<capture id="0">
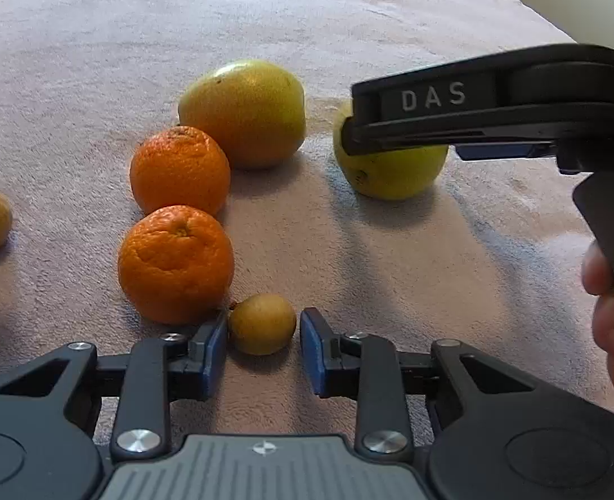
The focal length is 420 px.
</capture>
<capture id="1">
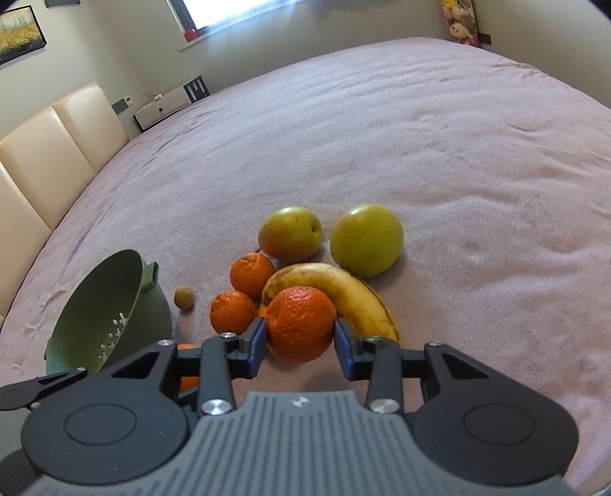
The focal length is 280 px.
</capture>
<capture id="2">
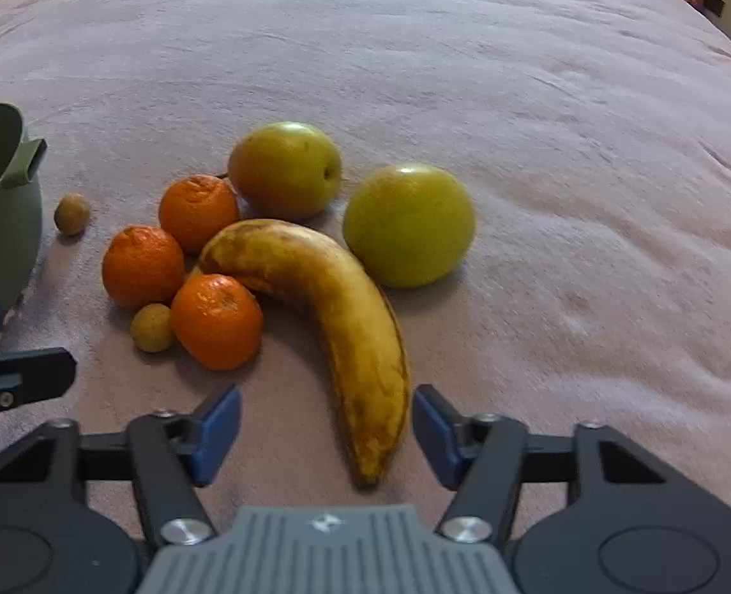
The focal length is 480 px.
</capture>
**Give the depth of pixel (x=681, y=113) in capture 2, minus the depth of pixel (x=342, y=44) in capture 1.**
-133.9 centimeters

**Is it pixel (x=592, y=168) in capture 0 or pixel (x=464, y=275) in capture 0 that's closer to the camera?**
pixel (x=592, y=168) in capture 0

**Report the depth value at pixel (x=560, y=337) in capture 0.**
20.1 centimeters

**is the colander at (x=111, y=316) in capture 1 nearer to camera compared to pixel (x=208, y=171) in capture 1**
yes

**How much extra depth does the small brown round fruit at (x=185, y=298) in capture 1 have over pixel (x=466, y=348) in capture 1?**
12.8 centimeters

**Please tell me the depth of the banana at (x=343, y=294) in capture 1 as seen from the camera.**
21.9 centimeters

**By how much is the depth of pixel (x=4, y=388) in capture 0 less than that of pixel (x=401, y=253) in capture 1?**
20.0 centimeters

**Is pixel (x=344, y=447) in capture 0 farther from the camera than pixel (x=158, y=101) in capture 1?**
no

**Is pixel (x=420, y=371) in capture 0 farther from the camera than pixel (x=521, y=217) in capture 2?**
no

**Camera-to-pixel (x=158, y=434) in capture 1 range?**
4.3 centimeters

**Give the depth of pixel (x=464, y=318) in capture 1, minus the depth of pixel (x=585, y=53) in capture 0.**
12.8 centimeters

